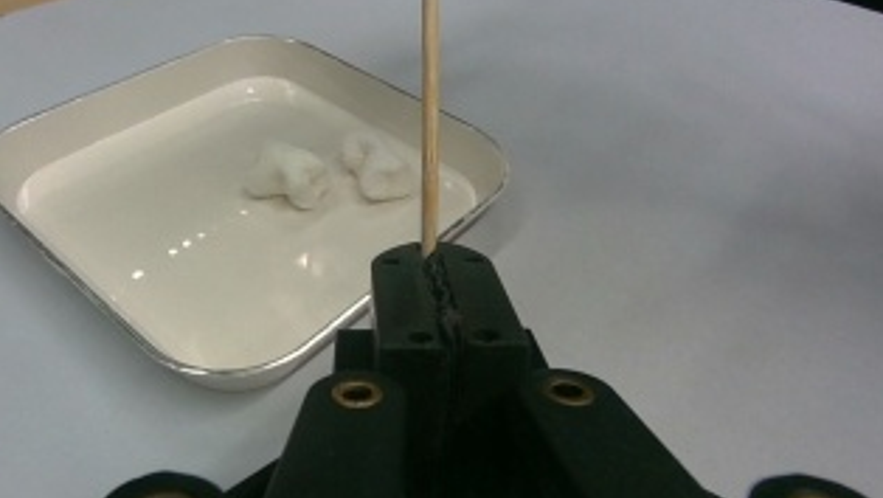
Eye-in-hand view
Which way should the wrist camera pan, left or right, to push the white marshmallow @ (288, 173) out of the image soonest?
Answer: right
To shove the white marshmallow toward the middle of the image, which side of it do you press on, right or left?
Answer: left
